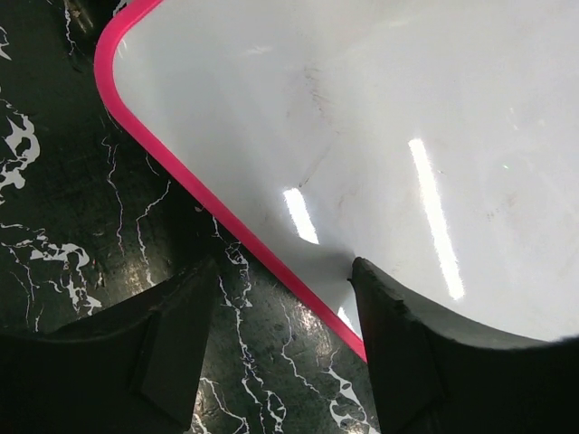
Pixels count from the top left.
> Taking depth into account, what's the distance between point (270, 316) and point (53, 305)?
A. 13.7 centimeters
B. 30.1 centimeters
A.
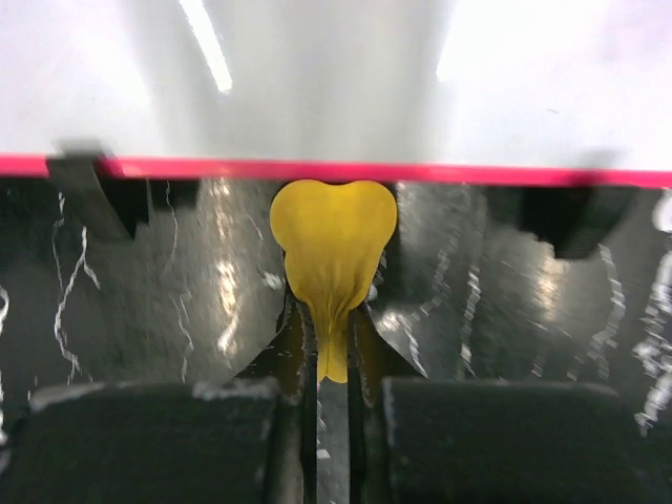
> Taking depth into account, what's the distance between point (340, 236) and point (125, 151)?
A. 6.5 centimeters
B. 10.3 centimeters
A.
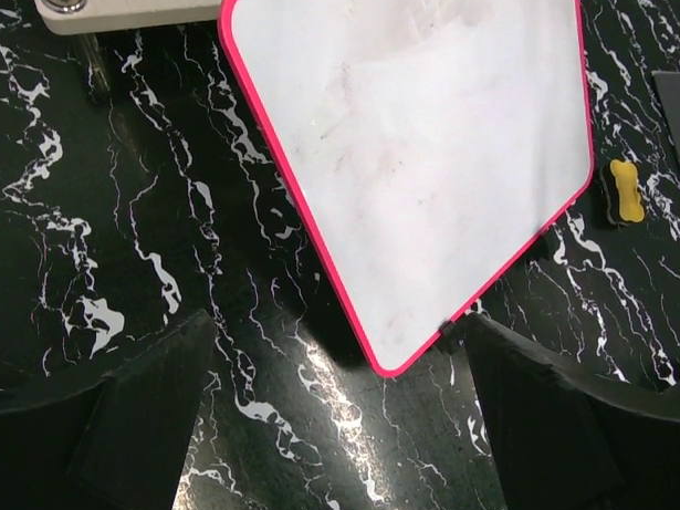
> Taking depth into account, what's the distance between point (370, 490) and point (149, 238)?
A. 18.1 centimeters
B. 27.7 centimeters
B.
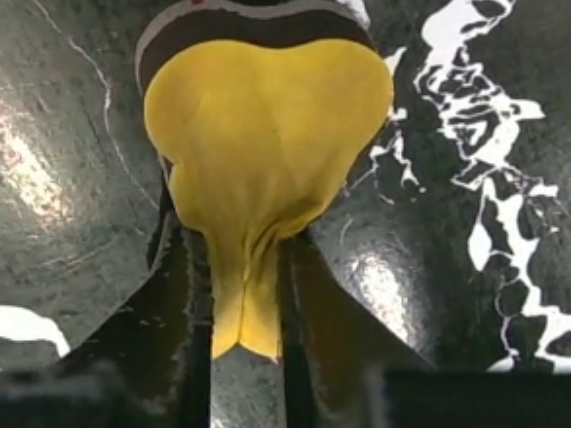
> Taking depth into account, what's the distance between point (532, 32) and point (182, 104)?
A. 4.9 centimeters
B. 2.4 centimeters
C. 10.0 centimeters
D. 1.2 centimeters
C.
